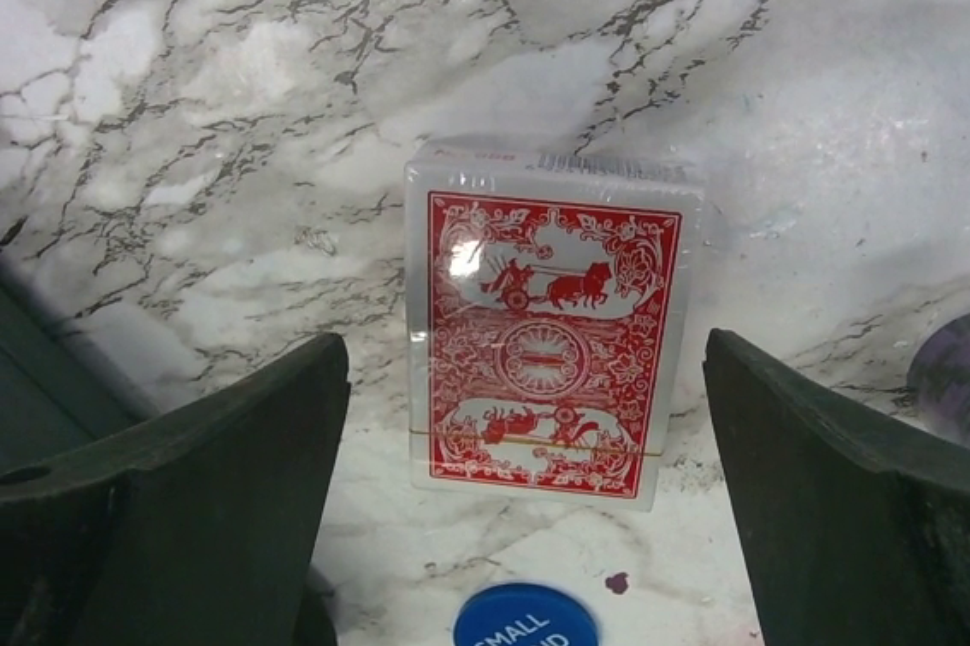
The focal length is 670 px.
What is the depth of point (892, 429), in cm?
8.8
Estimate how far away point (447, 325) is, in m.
0.158
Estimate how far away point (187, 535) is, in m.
0.083
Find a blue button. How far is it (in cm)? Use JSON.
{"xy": [515, 624], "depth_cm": 22.0}
